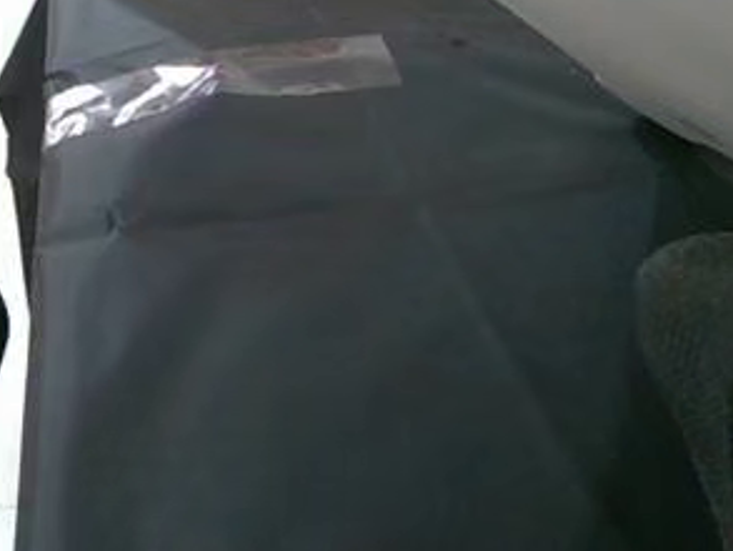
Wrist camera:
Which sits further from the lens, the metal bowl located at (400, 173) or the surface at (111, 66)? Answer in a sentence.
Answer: The camera can't see the metal bowl from here.
